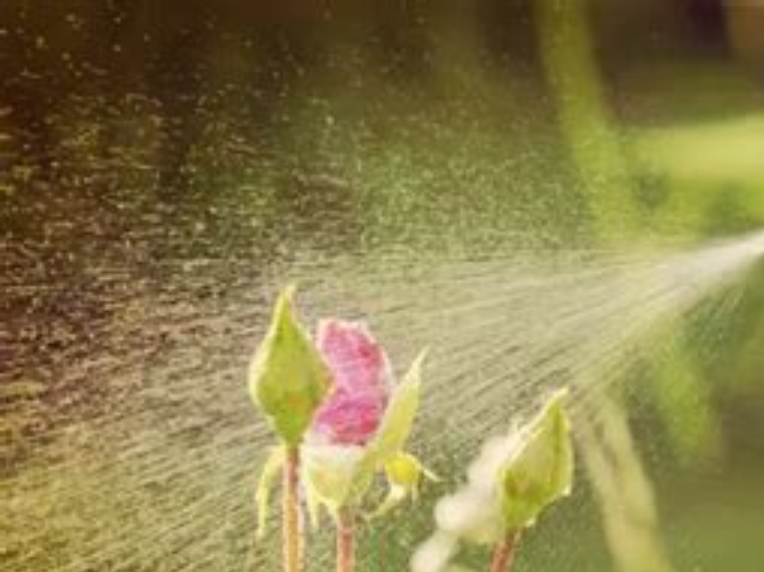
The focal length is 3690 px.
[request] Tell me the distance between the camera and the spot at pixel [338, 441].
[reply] 3 feet
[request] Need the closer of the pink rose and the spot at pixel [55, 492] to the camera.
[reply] The pink rose
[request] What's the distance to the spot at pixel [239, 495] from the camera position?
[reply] 4 feet
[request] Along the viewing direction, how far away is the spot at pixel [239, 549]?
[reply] 4 feet
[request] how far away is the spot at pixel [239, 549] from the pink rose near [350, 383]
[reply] 1 foot
